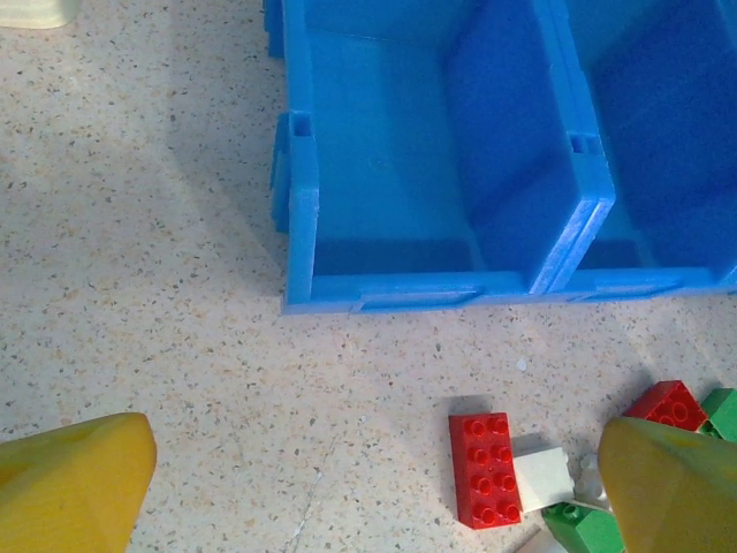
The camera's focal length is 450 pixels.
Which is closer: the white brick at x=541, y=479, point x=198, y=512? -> point x=198, y=512
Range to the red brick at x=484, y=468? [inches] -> approx. 10.5 in
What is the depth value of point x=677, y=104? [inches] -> approx. 13.0 in
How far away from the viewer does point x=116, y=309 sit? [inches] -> approx. 10.0 in
